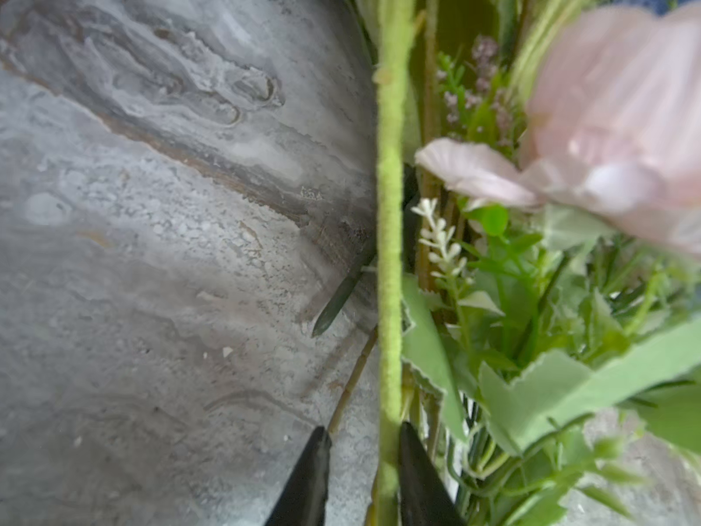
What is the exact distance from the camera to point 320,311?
14.3 cm

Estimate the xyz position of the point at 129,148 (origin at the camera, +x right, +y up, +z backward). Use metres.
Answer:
(-0.082, 0.040, -0.115)

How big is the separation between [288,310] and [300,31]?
151 millimetres

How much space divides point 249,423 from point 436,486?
78 millimetres

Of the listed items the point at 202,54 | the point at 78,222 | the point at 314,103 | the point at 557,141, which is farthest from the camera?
the point at 314,103

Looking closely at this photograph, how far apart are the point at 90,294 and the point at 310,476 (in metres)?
0.089

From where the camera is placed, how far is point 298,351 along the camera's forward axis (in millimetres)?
132

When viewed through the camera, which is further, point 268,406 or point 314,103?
point 314,103

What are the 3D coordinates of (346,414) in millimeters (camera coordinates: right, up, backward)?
(-2, -67, -139)

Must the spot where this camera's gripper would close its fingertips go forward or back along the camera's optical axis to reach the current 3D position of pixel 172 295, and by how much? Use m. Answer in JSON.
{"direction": "forward", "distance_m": 0.019}

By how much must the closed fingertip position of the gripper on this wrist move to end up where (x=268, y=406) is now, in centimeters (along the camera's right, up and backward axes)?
(-3.6, -0.2, -2.8)

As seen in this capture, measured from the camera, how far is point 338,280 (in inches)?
6.00

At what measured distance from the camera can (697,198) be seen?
45 millimetres

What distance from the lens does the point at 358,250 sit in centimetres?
16.4

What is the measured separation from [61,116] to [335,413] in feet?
0.485

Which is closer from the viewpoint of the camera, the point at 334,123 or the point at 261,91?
the point at 261,91

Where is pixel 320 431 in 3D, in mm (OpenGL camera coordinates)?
(-9, -48, -89)

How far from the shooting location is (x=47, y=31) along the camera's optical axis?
109 mm

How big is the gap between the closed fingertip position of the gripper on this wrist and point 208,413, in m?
0.057

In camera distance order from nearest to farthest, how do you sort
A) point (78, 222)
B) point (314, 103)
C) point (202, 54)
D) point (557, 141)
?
point (557, 141) → point (78, 222) → point (202, 54) → point (314, 103)

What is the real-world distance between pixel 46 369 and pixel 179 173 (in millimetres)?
74

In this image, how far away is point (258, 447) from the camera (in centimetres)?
11.5

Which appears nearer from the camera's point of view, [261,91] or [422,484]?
[422,484]

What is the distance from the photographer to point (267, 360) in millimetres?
125

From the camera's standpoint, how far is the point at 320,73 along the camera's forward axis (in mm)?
177

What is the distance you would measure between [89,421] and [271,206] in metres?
0.095

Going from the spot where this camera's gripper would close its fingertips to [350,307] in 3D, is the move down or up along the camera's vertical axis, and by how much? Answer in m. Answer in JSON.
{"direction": "up", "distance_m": 0.032}
